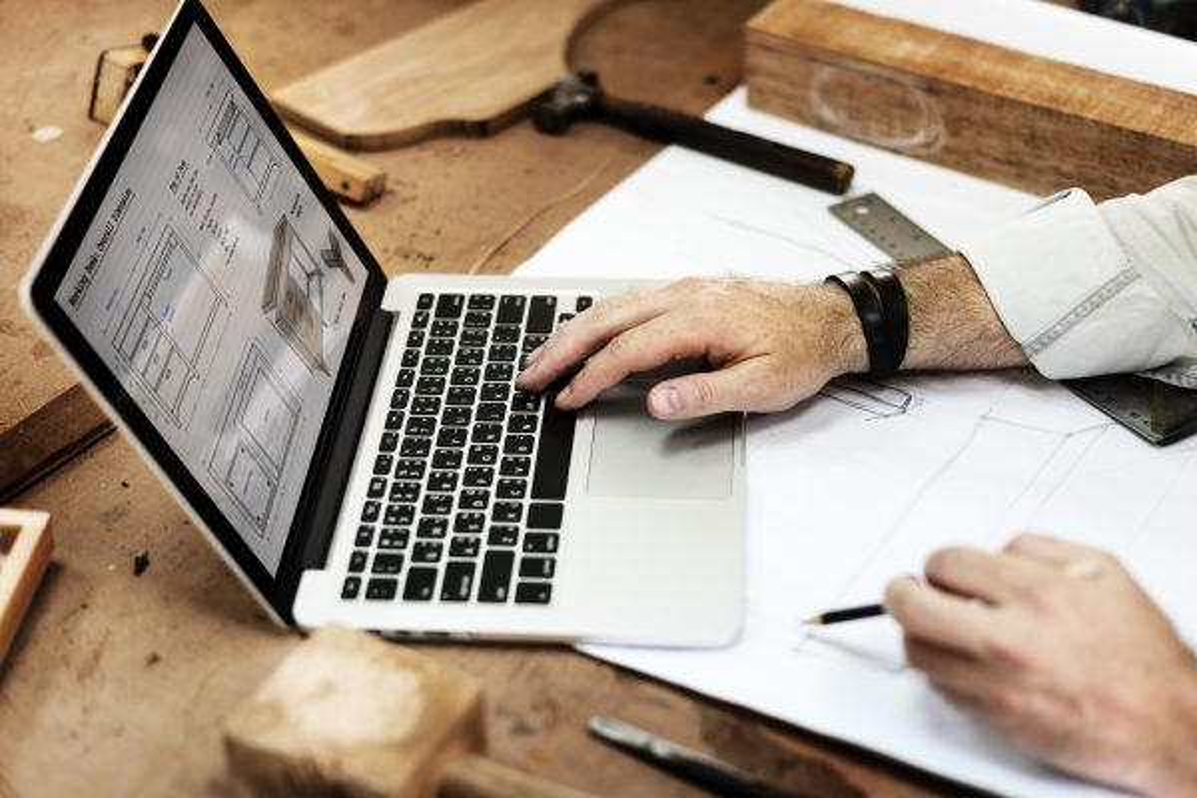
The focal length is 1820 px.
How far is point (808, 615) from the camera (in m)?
1.050
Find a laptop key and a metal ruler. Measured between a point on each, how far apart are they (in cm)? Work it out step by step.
Laptop key: at (553, 453), depth: about 113.1 cm
Metal ruler: at (888, 228), depth: about 135.7 cm
Offset across the image: about 29.2 cm
Depth offset = 135.7 - 113.1 = 22.6 cm
Distance = sqrt(offset across the image^2 + depth offset^2) = sqrt(29.2^2 + 22.6^2) = 36.9 cm
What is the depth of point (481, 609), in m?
1.037
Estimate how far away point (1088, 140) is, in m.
1.343
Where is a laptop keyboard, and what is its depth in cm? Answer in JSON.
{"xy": [465, 461], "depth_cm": 112.5}
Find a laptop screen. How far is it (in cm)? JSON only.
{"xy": [218, 294], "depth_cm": 107.1}
